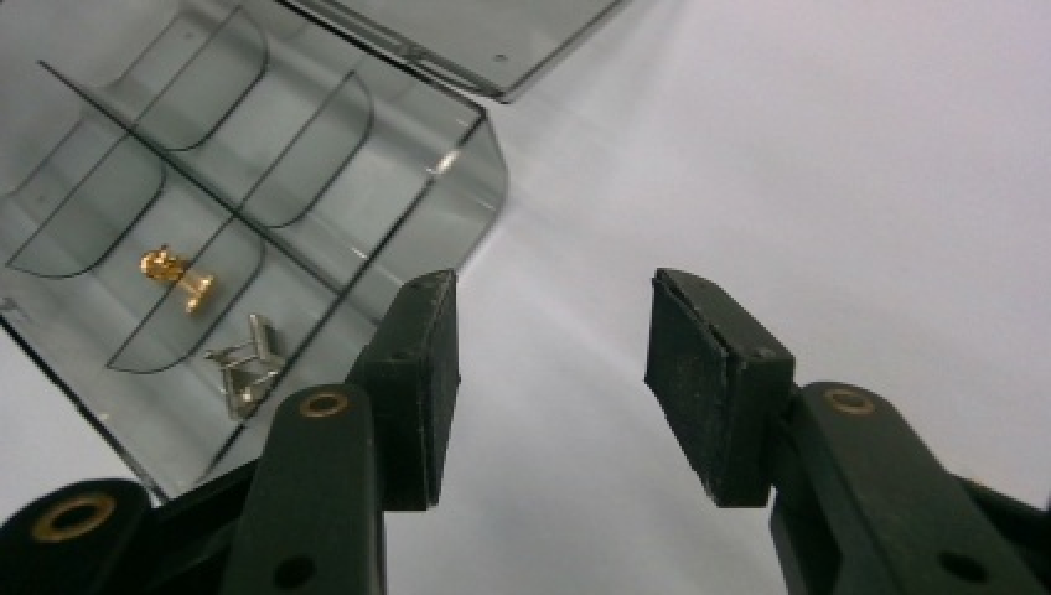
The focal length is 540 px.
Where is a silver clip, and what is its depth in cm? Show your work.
Position in the image: (246, 363)
Endpoints: (224, 377), (277, 355)
Span in pixels = √((277 - 224)² + (377 - 355)²) = 57 px
Actual span ≈ 2.0 cm
Depth = focal length · actual span / span in pixels = 540 · 2.0 / 57 = 18.9 cm
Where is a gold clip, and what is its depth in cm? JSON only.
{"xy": [174, 273], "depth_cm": 19.1}
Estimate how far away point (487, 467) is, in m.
0.16
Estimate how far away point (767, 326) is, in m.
0.15
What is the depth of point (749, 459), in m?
0.07
